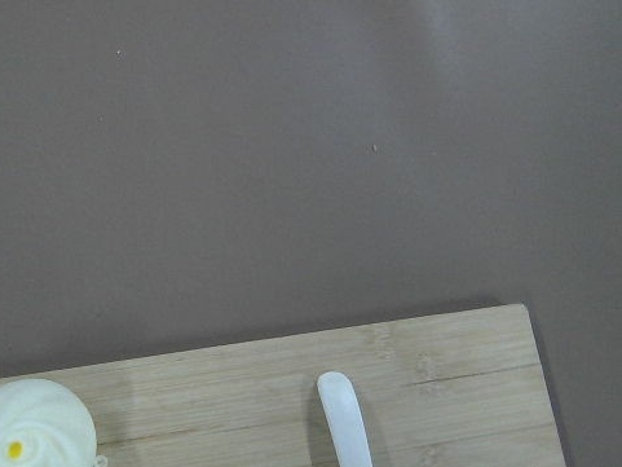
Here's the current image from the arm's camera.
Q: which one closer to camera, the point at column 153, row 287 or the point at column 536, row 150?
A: The point at column 153, row 287.
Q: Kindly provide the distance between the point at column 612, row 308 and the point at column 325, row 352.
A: 17.7 cm.
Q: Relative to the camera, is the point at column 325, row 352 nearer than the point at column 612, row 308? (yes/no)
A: Yes.
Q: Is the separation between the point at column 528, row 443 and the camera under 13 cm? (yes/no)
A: No.
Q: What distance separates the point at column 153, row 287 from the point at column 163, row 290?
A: 0.6 cm.
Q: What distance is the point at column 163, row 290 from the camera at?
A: 32.0 cm.
